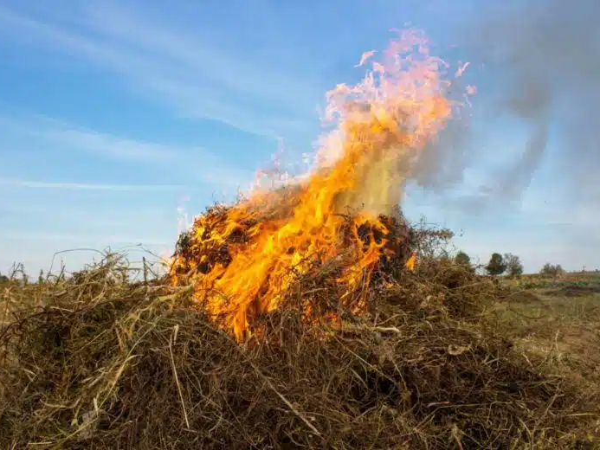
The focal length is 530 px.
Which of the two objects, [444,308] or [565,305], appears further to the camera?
[565,305]

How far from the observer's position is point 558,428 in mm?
5400

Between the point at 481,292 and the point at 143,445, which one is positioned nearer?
the point at 143,445

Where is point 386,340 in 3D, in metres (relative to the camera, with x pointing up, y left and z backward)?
(-1.19, -0.89, -5.49)

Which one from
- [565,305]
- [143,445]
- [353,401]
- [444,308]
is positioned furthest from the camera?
[565,305]

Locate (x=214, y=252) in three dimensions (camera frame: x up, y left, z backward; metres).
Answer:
(-0.35, 1.11, -6.93)

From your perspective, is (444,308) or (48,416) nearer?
(48,416)

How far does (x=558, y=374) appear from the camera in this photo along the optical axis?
21.0 ft

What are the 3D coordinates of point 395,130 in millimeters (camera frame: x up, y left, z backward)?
(1292, -1298, -7269)

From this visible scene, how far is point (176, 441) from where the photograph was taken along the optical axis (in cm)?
435

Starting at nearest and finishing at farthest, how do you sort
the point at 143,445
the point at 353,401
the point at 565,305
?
the point at 143,445, the point at 353,401, the point at 565,305

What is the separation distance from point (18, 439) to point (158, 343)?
4.96ft

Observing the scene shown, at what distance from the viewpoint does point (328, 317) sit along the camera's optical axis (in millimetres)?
5699

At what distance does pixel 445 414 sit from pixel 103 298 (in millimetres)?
3609

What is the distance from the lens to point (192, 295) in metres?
5.65

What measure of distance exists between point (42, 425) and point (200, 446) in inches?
58.3

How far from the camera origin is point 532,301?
19.7 m

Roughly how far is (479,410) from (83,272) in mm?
4403

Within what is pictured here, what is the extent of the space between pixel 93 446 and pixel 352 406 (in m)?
2.33

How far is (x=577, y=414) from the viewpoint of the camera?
5.42 meters

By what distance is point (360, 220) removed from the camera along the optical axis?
681cm

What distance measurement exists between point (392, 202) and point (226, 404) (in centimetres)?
378

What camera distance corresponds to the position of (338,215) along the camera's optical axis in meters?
6.75
